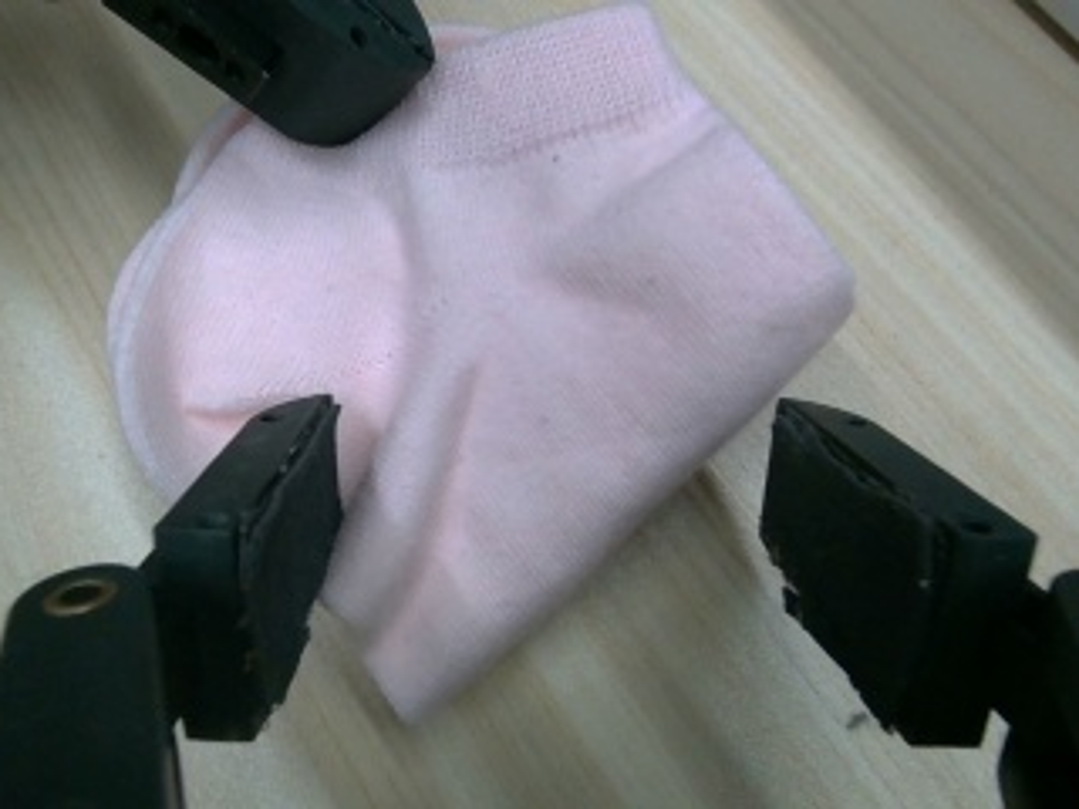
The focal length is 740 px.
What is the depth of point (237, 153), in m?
0.113
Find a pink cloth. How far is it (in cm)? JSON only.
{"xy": [541, 271], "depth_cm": 10.0}
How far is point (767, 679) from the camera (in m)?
0.106
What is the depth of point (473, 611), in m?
0.094
